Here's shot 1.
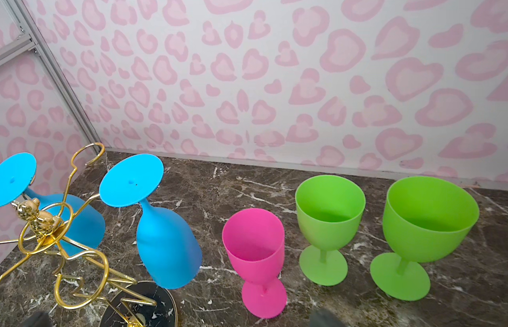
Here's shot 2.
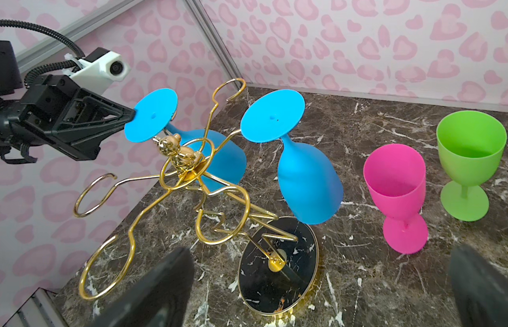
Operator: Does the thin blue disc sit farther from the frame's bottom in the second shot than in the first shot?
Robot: Yes
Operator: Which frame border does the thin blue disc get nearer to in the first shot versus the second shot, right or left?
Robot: Left
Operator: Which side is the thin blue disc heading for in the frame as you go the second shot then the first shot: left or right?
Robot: Left
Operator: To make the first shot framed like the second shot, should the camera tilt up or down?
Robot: Down
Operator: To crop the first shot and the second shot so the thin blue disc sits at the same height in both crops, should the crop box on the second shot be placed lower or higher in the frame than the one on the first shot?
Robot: Higher
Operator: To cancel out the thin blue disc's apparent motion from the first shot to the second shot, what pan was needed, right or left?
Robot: Right
